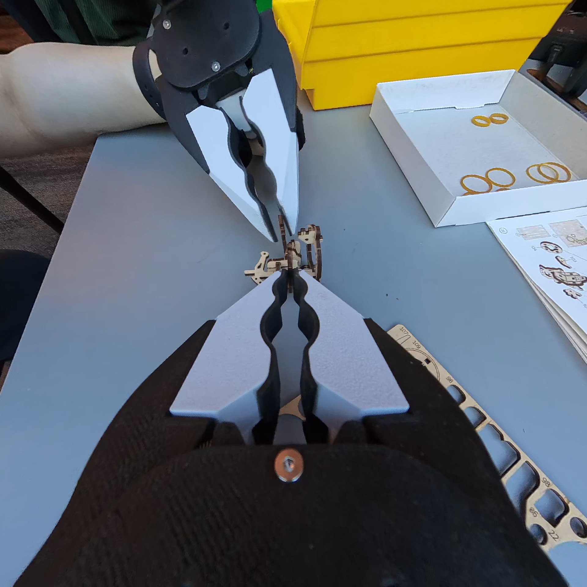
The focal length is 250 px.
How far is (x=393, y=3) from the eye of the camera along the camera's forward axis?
23.1cm

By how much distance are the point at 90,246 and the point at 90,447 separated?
15.8 centimetres

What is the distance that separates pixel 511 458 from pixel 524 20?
16.62 inches

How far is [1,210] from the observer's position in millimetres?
1215

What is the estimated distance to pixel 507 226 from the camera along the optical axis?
21.6 cm

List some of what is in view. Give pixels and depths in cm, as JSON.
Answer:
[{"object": "sub-assembly", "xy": [297, 259], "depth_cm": 15.8}]

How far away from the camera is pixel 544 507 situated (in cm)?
12.8

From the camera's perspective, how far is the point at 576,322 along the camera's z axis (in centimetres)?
16.5

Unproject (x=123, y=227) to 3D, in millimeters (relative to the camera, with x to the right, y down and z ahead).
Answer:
(-154, -59, 222)

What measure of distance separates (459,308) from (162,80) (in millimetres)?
264

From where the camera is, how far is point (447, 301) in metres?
0.185

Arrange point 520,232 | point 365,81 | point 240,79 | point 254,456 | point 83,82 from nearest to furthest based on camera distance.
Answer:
point 254,456 < point 240,79 < point 520,232 < point 83,82 < point 365,81

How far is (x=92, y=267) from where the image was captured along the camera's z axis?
0.663 ft

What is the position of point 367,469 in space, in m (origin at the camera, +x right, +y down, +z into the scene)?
(0.015, 0.035, 0.049)

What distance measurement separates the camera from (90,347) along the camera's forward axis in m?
0.171

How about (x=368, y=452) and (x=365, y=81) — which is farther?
(x=365, y=81)

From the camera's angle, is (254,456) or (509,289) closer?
(254,456)

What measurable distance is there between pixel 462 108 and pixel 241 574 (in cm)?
44.4
